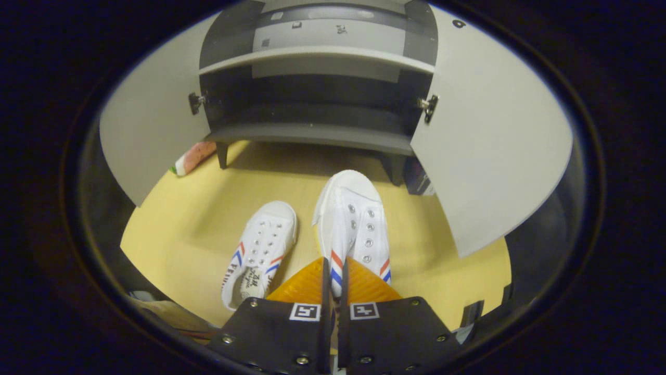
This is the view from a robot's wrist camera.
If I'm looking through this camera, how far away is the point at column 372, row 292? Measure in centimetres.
The point at column 372, row 292 sits about 8.6 centimetres away.
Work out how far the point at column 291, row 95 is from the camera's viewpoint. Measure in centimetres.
Somewhere near 50.3 centimetres.
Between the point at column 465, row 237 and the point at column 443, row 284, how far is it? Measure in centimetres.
approx 15.7 centimetres
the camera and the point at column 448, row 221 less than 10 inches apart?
yes
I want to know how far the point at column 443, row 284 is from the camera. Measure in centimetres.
Roughly 21.0 centimetres.
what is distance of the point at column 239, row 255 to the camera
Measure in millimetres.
191 millimetres from the camera.
